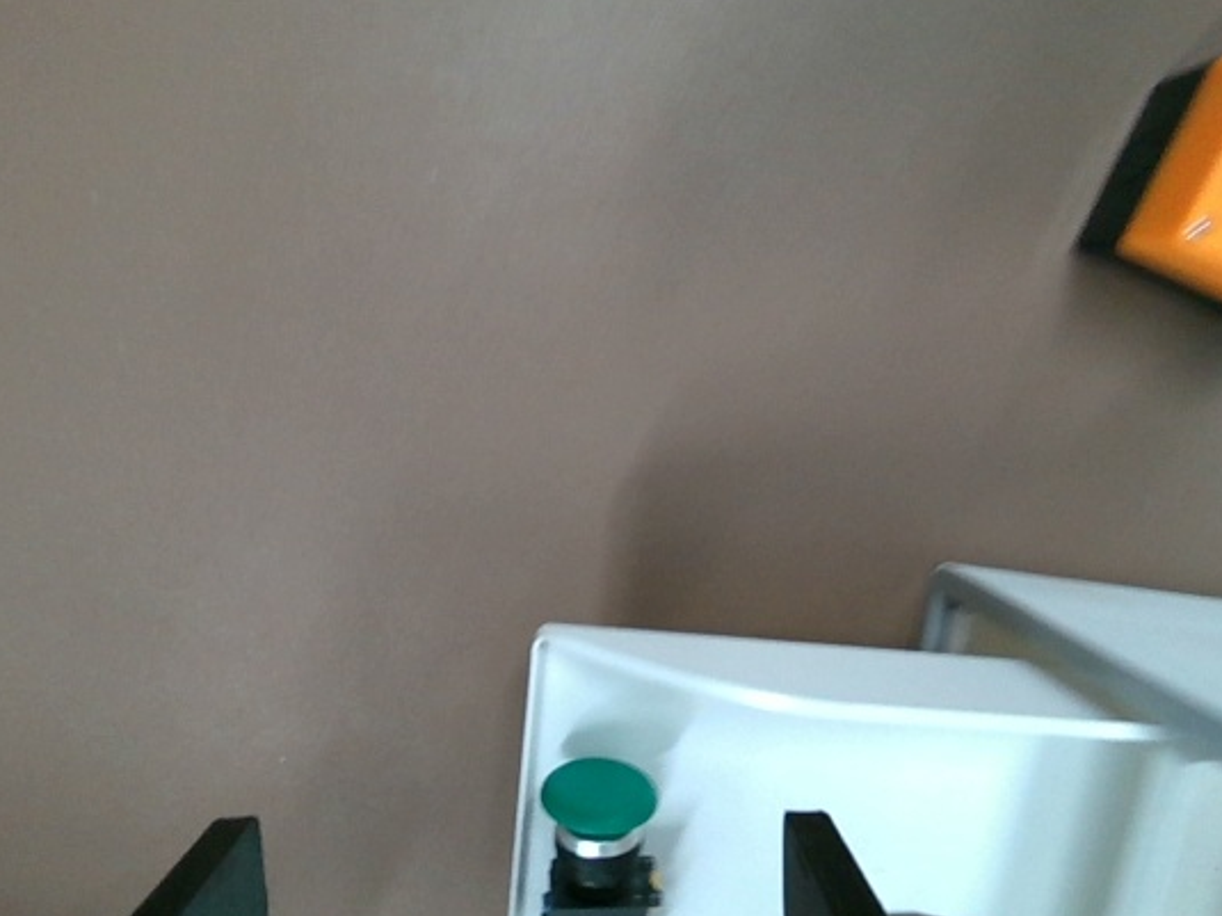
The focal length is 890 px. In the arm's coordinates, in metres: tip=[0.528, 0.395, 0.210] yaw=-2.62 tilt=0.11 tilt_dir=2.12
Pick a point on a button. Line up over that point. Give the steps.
Button: pixel (597, 882)
Where the gripper would land: (548, 536)
Error right in the image ≈ 0.016 m
Error up in the image ≈ -0.088 m
Image right, in the arm's axes = (cos(yaw), sin(yaw)) = (cos(-2.62), sin(-2.62)) = (-0.867, -0.498)
Image up, in the arm's axes = (-sin(yaw), cos(yaw)) = (0.498, -0.867)
Move = error right × image right + error up × image up = 0.016 × (-0.867, -0.498) + (-0.088) × (0.498, -0.867) = (-0.058, 0.068) m
Goal = tip + move = (0.528, 0.395) + (-0.058, 0.068) = (0.470, 0.463) m
Distance to move = √((-0.058)² + 0.068²) = 0.089 m
Lined up before the move (within 0.02 m)? 0.089 ≥ 0.02, so no
